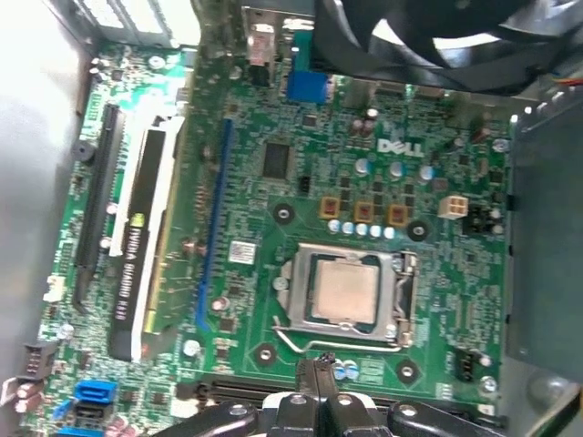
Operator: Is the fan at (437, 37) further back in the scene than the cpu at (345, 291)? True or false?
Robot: false
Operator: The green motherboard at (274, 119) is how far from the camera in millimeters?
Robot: 206mm
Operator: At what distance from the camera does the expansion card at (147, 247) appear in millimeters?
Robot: 126mm
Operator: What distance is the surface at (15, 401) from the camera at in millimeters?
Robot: 174mm
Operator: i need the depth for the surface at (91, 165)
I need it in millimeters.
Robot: 197mm
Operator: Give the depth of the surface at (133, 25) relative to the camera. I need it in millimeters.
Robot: 194mm
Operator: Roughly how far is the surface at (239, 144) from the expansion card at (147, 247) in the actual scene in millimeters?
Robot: 97mm
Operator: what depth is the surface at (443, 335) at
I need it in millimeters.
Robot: 193mm
